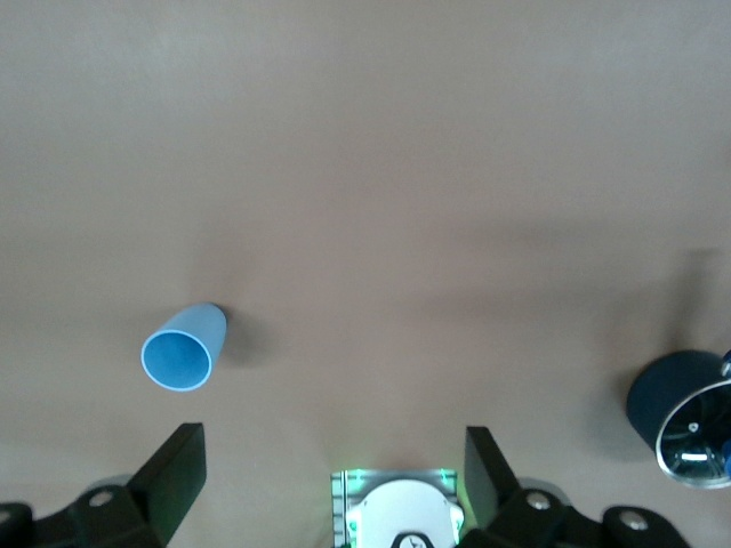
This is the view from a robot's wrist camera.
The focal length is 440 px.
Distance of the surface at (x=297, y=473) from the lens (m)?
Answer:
0.678
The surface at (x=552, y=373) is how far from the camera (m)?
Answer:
0.622
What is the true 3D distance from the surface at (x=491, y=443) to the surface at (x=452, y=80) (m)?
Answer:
0.449
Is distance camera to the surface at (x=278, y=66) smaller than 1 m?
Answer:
yep
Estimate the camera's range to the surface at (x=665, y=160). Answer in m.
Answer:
0.522
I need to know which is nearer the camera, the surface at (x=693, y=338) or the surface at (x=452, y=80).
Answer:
surface at (x=452, y=80)
